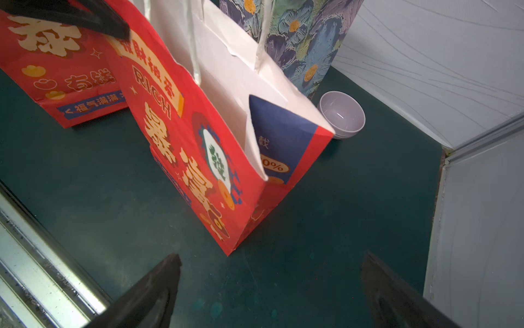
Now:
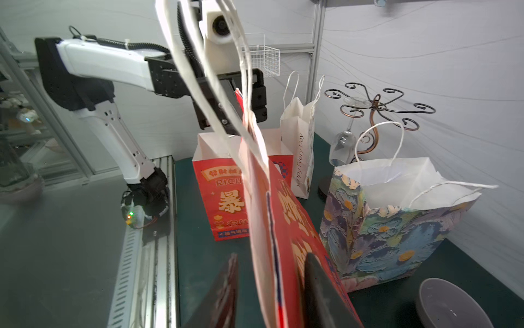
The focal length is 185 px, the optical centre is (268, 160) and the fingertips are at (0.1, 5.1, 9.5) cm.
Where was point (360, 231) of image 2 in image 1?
[270, 28]
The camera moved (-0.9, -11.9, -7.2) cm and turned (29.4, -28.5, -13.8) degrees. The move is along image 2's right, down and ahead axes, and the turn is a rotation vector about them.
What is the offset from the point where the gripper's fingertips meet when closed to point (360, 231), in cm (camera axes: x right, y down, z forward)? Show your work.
Match in image 1: (270, 28)
Lens distortion: small, but non-square pixels can throw off triangulation
Depth ≈ 30.6 cm
Right of the camera ≈ 15.3 cm
Down from the camera ≈ 11.0 cm
From the fingertips = (right, down, depth) − fingertips = (15.3, 11.0, 30.6) − (0.1, 5.1, 9.5) = (15.2, 5.9, 21.1) cm
Would the fingertips close on that exact spot? no
